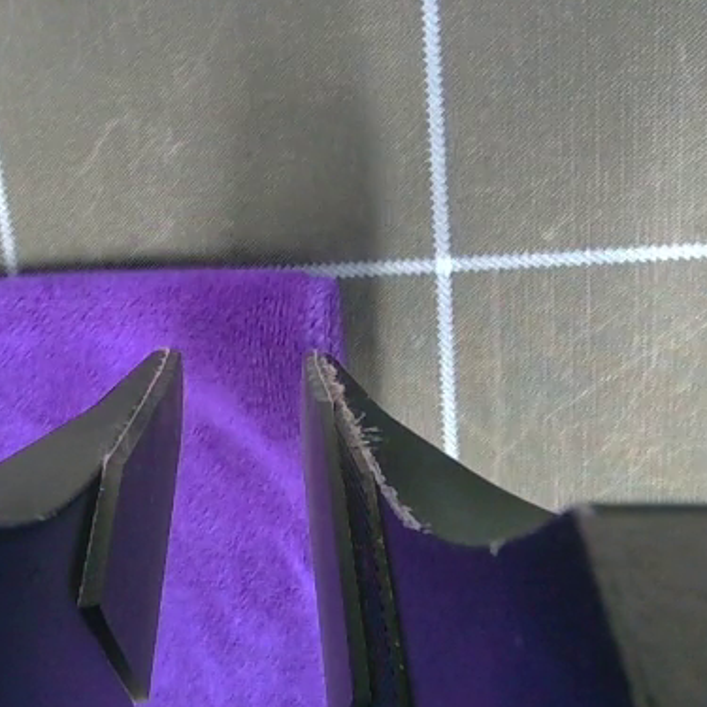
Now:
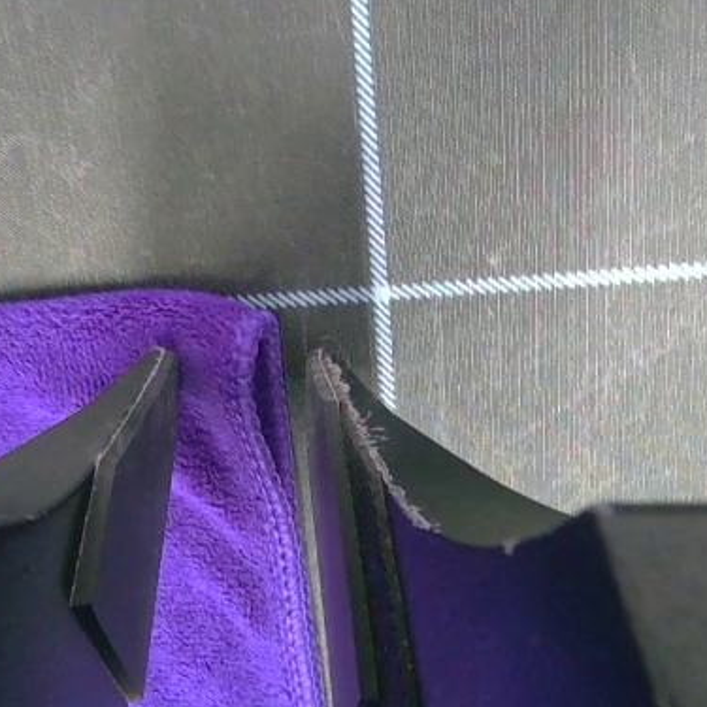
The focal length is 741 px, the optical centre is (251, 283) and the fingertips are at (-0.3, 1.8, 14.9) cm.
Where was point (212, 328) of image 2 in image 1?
[273, 303]
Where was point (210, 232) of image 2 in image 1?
[287, 207]
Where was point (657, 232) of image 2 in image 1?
[704, 212]
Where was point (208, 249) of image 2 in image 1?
[285, 222]
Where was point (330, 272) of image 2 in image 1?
[397, 244]
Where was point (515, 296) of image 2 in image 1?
[567, 270]
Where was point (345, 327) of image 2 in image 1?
[408, 297]
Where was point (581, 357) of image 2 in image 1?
[630, 328]
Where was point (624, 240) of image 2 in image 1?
[673, 219]
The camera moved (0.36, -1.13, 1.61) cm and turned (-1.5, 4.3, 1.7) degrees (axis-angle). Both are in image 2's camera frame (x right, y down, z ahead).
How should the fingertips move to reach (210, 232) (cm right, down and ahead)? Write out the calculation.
In image 1: (287, 207)
Lens distortion: small
With the camera's turn undone = (287, 207) rotated by (1.5, -4.3, -1.7) degrees = (229, 187)
Parallax in y = 187 − 232 = -45 px
Pixels from centre = 187 − 283 = -96 px
Depth = (focal length × move down − pixels from centre × move ahead) ÷ parallax = (741 × (-1.13) − (-96) × 1.61) ÷ (-45) = (-837.33 − (-154.56)) ÷ (-45) = -682.77 ÷ (-45) = 15.2 cm
Right of the camera = (x − centre x) × depth ÷ focal length = (210 − 251) × 15.2 ÷ 741 = -0.8 cm
Down from the camera = (y − centre y) × depth ÷ focal length = (232 − 283) × 15.2 ÷ 741 = -1.0 cm
From the fingertips = (right, down, depth) − fingertips = (-0.8, -1.0, 15.2) − (-0.3, 1.8, 14.9) = (-0.5, -2.8, 0.3) cm
Would closing now pinch that exact spot? no
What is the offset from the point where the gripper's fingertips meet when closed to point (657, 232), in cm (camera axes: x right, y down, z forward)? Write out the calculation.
In image 1: (704, 212)
Lens distortion: small
With the camera's turn undone = (704, 212) rotated by (1.5, -4.3, -1.7) degrees = (630, 184)
Parallax in y = 184 − 232 = -48 px
Pixels from centre = 184 − 283 = -99 px
Depth = (focal length × move down − pixels from centre × move ahead) ÷ parallax = (741 × (-1.13) − (-99) × 1.61) ÷ (-48) = (-837.33 − (-159.39)) ÷ (-48) = -677.94 ÷ (-48) = 14.1 cm
Right of the camera = (x − centre x) × depth ÷ focal length = (657 − 251) × 14.1 ÷ 741 = 7.7 cm
Down from the camera = (y − centre y) × depth ÷ focal length = (232 − 283) × 14.1 ÷ 741 = -1.0 cm
From the fingertips = (right, down, depth) − fingertips = (7.7, -1.0, 14.1) − (-0.3, 1.8, 14.9) = (8.0, -2.8, -0.8) cm
Would closing now pinch that exact spot? no
